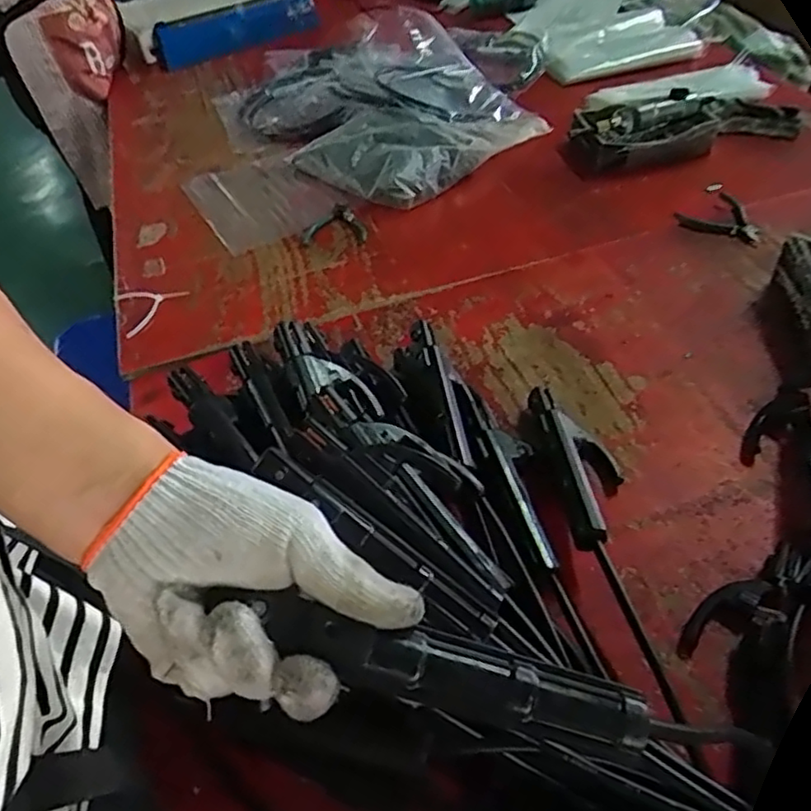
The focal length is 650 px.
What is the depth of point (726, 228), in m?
0.918
